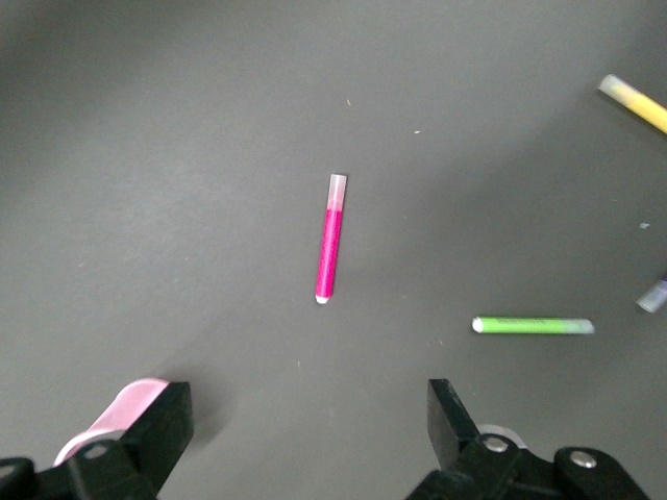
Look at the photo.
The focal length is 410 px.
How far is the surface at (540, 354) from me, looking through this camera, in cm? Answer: 46.0
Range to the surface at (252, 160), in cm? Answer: 40.7
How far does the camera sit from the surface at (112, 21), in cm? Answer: 37.7
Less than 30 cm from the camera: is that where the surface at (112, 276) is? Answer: no
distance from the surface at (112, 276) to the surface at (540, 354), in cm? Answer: 48.0
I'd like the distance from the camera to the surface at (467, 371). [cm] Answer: 46.0
